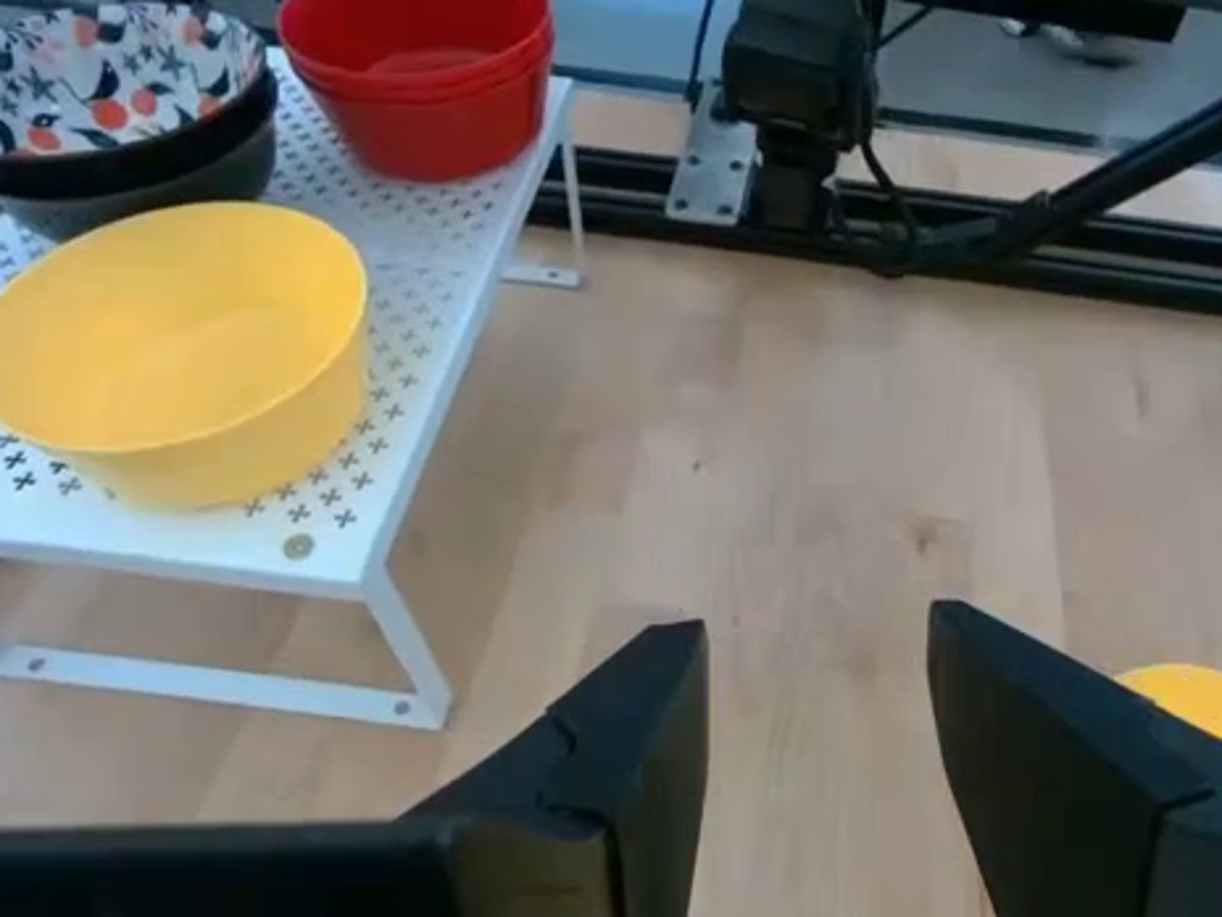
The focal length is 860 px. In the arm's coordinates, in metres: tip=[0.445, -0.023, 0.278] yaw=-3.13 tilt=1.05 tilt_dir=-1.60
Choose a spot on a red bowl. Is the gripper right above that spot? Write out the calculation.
Red bowl: at (420, 77)
Spot straight below the gripper: below the picture
Error right in the picture ≈ -0.134 m
Error up in the picture ≈ 0.295 m
Picture right, in the arm's axes = (cos(yaw), sin(yaw)) = (cos(-3.13), sin(-3.13)) = (-1.000, -0.012)
Picture up, in the arm's axes = (-sin(yaw), cos(yaw)) = (0.012, -1.000)
Move = error right * picture right + error up * picture up = -0.134 * (-1.000, -0.012) + 0.295 * (0.012, -1.000) = (0.138, -0.293) m
New position = tip + move = (0.445, -0.023) + (0.138, -0.293) = (0.583, -0.316) m
Length of the move = sqrt(0.138^2 + (-0.293)^2) = 0.324 m
Lined up (within 0.02 m)? 0.324 >= 0.02, so no
